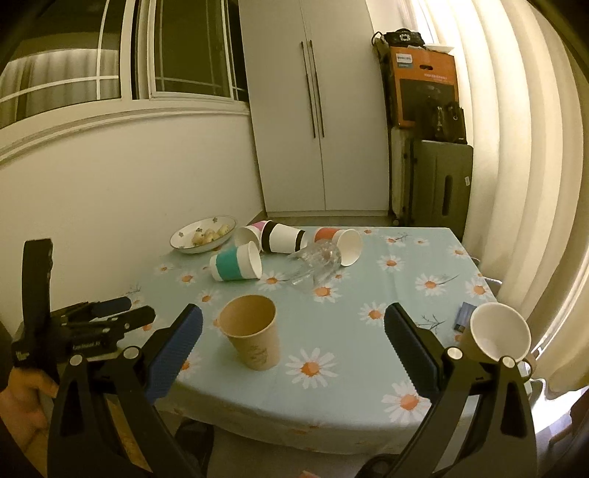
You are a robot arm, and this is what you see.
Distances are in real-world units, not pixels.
Distance from the point at (x=135, y=106) to the point at (x=335, y=261)?
Answer: 91.1 centimetres
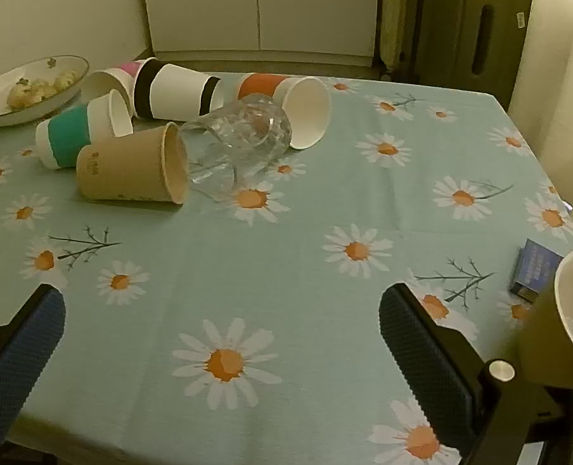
Distance from the point at (x=364, y=115) to the point at (x=32, y=28)?
Answer: 97.3 centimetres
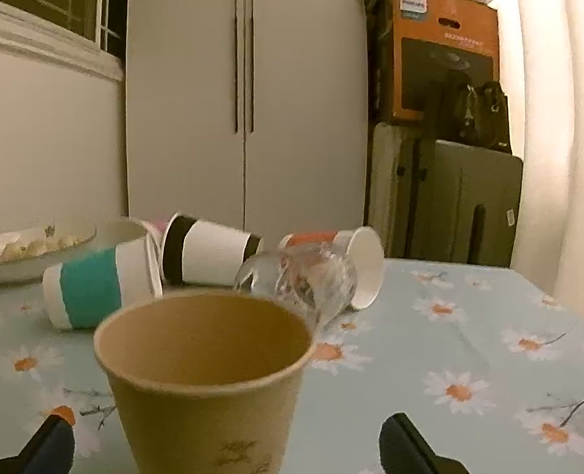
Distance from the point at (x=368, y=232) to the point at (x=430, y=383)?
Answer: 15.6 centimetres
